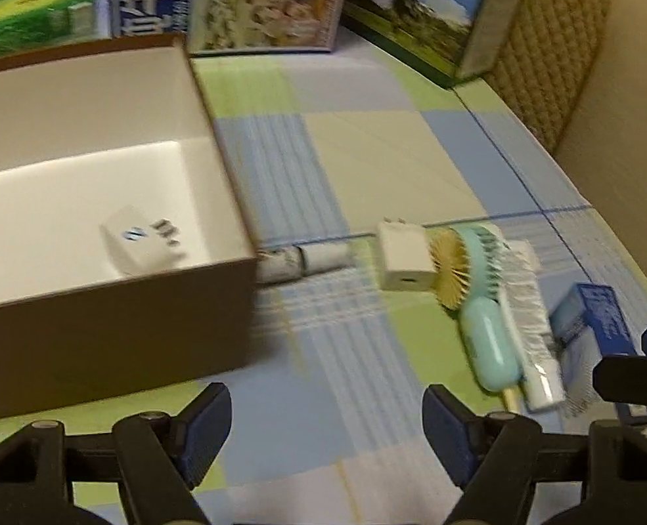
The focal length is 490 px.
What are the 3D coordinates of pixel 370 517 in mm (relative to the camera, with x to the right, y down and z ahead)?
(28, 155, 269)

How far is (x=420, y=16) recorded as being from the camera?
57.3 centimetres

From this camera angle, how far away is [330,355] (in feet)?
1.117

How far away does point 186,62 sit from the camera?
34.9cm

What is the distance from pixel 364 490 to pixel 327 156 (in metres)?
0.316

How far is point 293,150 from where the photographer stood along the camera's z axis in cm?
47.3

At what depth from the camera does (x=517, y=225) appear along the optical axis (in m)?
0.467

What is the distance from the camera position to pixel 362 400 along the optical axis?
322mm

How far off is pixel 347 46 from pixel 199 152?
385 millimetres

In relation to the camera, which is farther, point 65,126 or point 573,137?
point 573,137

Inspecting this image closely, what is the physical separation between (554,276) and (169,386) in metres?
0.352

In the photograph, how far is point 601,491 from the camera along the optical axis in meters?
0.062

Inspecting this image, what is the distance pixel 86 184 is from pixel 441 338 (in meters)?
0.328

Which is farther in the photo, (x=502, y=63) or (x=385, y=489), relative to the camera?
(x=502, y=63)

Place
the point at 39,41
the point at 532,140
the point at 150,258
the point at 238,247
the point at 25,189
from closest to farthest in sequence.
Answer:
the point at 238,247 → the point at 150,258 → the point at 25,189 → the point at 39,41 → the point at 532,140

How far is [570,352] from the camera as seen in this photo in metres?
0.332

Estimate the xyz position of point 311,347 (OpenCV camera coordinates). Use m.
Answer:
(-0.008, 0.060, 0.342)

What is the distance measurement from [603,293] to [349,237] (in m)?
0.215

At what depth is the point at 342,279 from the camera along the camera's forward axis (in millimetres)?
386

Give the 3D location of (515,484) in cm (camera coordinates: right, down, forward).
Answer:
(3.2, 3.7, 7.1)

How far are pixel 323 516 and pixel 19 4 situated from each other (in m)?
0.578

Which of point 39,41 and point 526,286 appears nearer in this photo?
point 526,286

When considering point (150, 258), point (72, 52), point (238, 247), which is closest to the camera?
point (238, 247)
